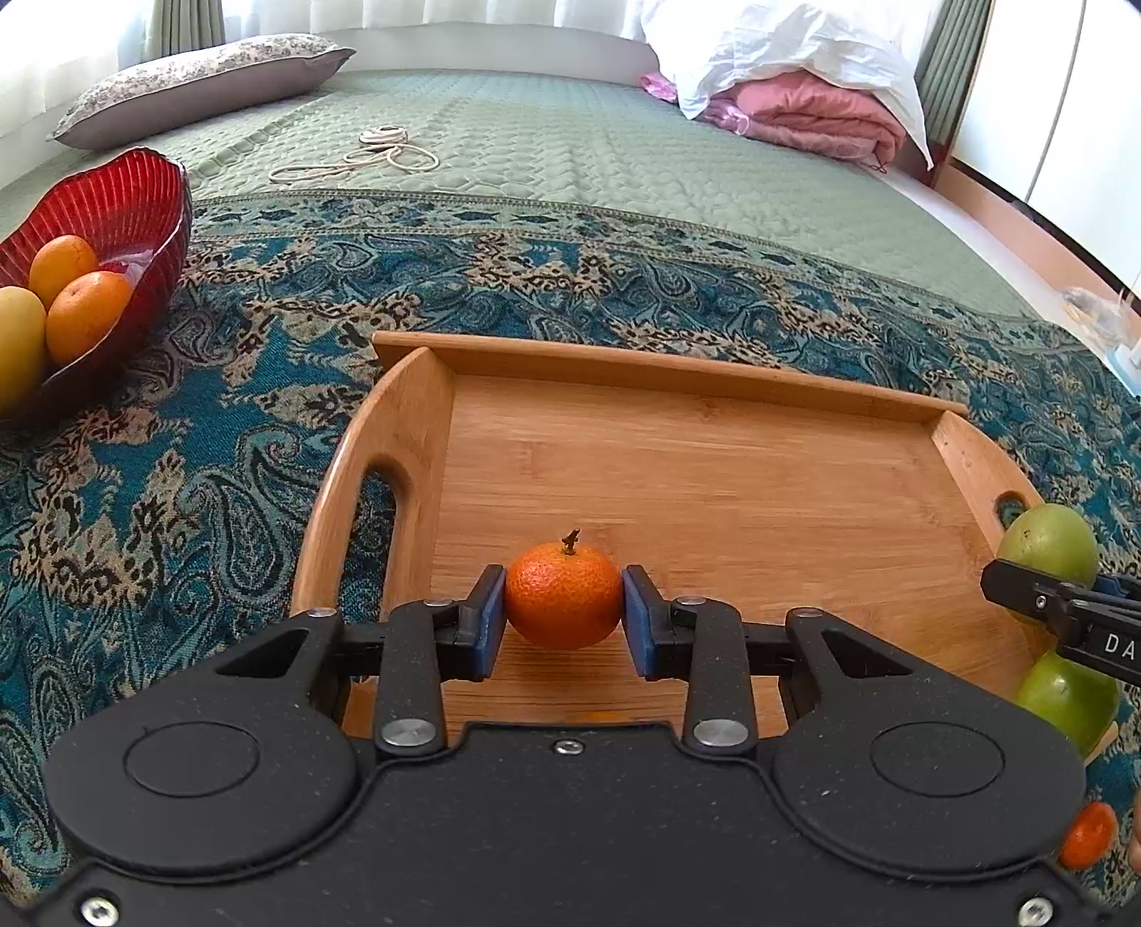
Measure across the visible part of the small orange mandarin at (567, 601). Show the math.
True span: about 3.1 cm
Edge pixels: (542, 544), (587, 647)
Span in the image = sqrt((587 - 542)^2 + (647 - 544)^2) = 112 px
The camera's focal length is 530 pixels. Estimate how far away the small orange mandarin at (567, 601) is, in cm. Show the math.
Depth = focal length * true span / span in the image = 530 * 3.1 / 112 = 14.7 cm
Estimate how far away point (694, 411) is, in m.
0.266
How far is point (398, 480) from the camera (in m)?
0.195
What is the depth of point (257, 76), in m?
0.742
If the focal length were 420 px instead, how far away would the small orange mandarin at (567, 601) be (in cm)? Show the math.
Depth = focal length * true span / span in the image = 420 * 3.1 / 112 = 11.6 cm
